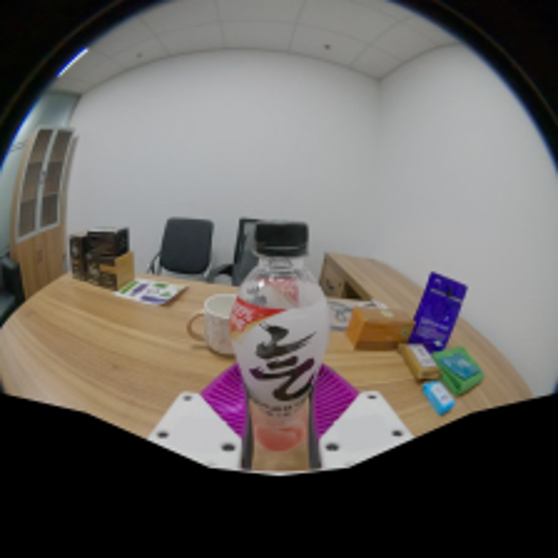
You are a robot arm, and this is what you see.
Measured from the camera, the point at (379, 125) sits behind the point at (352, 349) by 3.3ft.
The direct distance between the point at (352, 349) and the point at (143, 135) works out to 7.1ft.
From the viewpoint of this photo, the point at (290, 103) is 4.5ft away.
Seen from the camera, the point at (327, 282) lies at a depth of 4.4ft.
For the point at (143, 135) versus the point at (270, 302), closer to the camera is the point at (270, 302).
Measured in 3D, the distance from the point at (379, 125) to the point at (432, 335) is 6.3ft.
